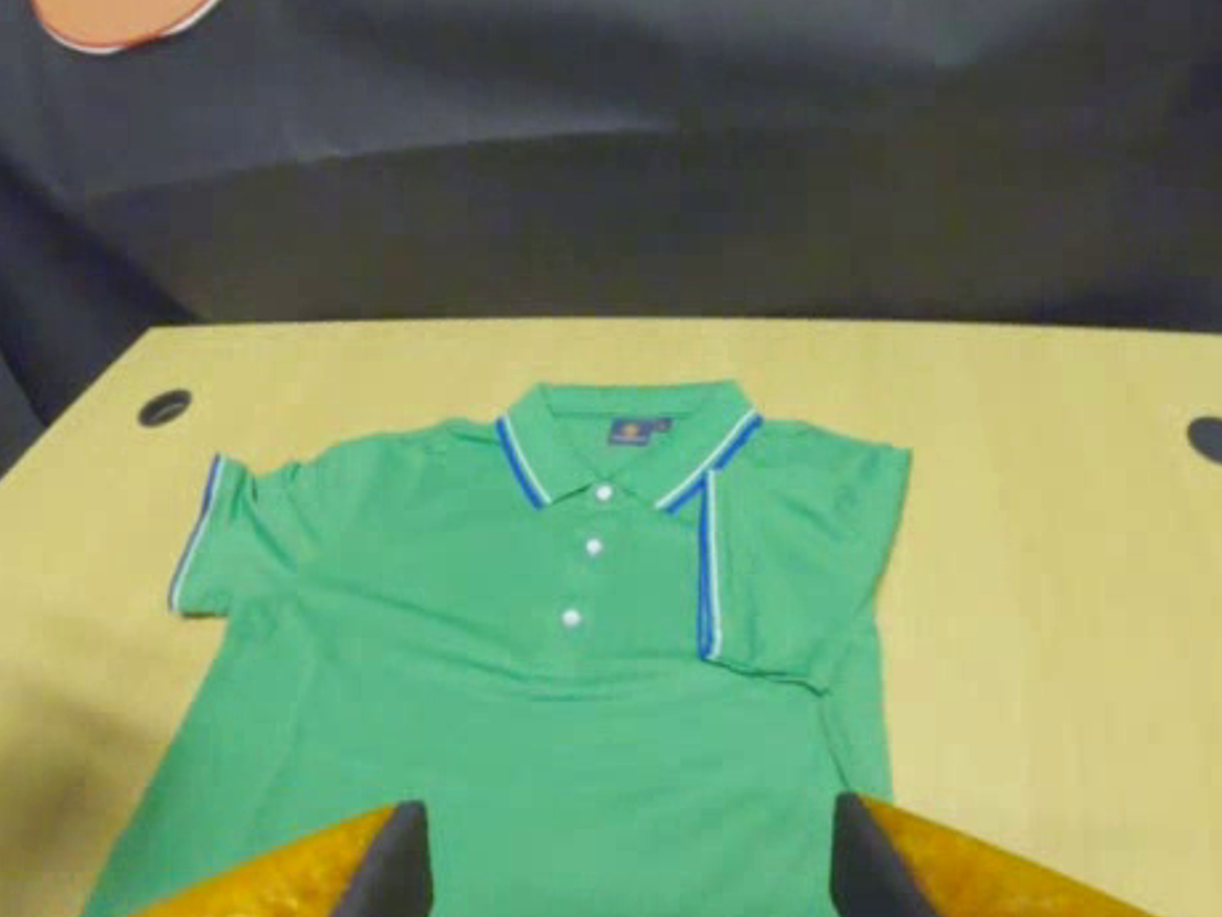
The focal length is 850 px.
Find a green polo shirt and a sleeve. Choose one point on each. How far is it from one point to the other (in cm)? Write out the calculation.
Green polo shirt: at (543, 594), depth ≈ 46.0 cm
Sleeve: at (800, 514), depth ≈ 47.5 cm
Gap in the image plane ≈ 15.4 cm
Depth gap = 47.5 - 46.0 = 1.5 cm
Total distance = √(gap in the image plane² + depth gap²) = √(15.4² + 1.5²) = 15.5 cm
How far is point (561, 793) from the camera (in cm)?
35.3
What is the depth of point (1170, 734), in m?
0.317
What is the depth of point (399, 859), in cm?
12.4
